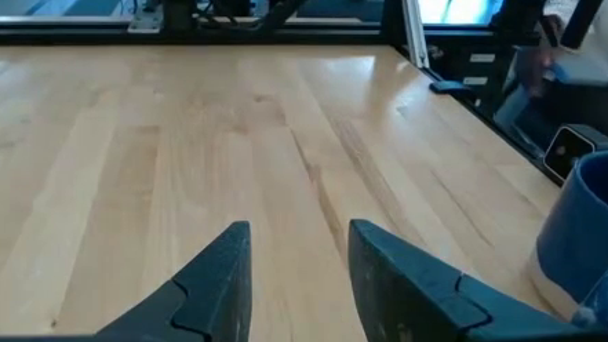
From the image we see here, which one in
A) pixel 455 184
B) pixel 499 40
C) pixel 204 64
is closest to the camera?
pixel 455 184

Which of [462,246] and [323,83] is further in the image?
[323,83]

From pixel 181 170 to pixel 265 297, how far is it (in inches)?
6.49

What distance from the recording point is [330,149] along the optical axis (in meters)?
0.459

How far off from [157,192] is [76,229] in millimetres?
73

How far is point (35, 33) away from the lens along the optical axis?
65.6 centimetres

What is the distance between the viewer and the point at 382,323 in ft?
0.290

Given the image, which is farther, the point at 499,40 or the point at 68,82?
the point at 499,40

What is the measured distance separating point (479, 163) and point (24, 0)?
14.278 ft

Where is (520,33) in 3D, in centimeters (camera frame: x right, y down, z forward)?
(36.5, -23.4, 79.1)

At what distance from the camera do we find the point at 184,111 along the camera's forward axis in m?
0.506

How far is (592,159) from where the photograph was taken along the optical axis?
1.025ft

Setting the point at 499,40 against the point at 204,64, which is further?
the point at 499,40

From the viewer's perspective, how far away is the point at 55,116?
0.469 m

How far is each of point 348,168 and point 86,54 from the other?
455 mm

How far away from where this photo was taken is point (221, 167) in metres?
0.414

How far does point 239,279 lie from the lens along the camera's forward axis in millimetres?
80

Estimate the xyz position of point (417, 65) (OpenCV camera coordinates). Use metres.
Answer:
(0.170, -0.161, 0.696)

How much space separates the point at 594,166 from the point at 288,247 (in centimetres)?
21.3

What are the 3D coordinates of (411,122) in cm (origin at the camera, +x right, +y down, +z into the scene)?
(12.2, -5.7, 52.8)

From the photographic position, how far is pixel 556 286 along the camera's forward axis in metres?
0.296

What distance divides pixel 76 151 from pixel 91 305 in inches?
7.87

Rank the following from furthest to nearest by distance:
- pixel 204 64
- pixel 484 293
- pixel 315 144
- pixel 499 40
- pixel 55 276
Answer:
pixel 499 40
pixel 204 64
pixel 315 144
pixel 55 276
pixel 484 293
